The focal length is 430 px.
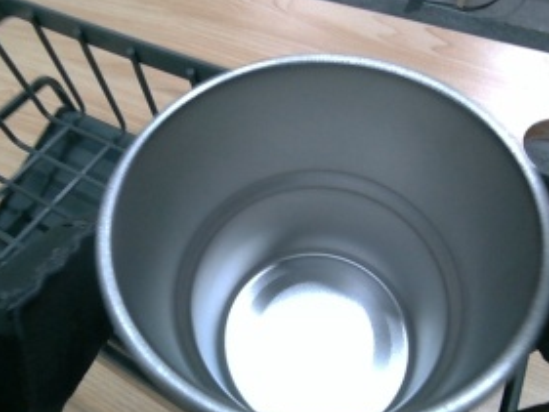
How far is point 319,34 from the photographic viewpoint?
311 millimetres

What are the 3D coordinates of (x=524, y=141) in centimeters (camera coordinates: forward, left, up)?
(25.4, -15.2, 3.9)

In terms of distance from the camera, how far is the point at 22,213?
0.206m

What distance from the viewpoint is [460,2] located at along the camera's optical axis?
1346mm

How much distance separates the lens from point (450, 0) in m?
1.365

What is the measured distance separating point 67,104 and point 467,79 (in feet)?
0.797

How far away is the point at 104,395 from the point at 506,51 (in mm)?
315

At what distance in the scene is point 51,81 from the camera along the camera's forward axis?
0.211 metres

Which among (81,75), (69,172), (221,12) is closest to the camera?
(69,172)

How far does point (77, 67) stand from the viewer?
30.8 centimetres

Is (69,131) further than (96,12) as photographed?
No

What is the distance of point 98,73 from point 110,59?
0.155m

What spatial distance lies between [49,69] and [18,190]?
14.9cm

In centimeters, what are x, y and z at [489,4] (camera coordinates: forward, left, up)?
(133.9, -69.0, 64.6)

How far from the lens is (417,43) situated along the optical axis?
29.8cm

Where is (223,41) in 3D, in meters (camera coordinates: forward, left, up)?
(0.315, 0.038, 0.123)

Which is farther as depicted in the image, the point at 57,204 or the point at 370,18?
the point at 370,18

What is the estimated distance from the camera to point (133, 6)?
0.347 meters

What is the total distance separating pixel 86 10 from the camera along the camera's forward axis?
13.74 inches

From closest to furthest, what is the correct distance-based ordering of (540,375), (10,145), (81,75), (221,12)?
(540,375) → (10,145) → (81,75) → (221,12)

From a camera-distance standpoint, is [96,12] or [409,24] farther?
[96,12]

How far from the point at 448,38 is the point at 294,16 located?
4.53 inches

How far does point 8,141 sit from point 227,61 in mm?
153
